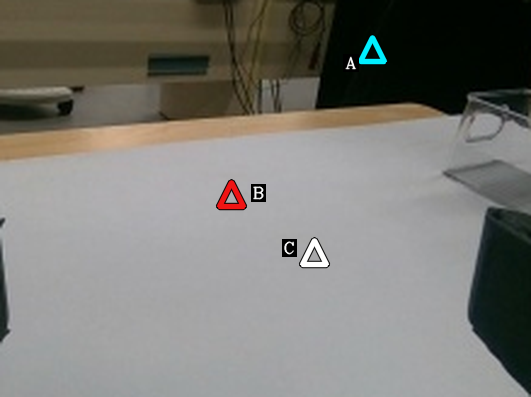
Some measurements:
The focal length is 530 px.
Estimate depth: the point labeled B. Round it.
Approximately 39 cm.
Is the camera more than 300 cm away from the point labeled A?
Nope.
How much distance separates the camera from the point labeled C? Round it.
Approximately 34 cm.
